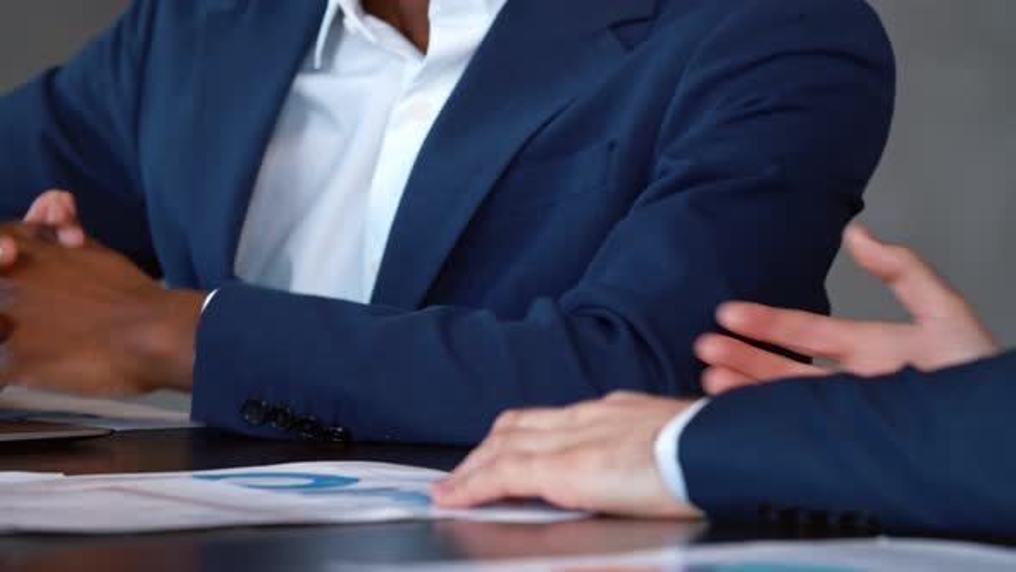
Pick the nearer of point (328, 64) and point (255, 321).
Point (255, 321)
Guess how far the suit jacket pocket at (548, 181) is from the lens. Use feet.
5.5 ft
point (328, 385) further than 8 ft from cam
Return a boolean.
False
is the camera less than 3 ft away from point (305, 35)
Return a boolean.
False
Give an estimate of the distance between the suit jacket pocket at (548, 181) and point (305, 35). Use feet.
1.0 ft
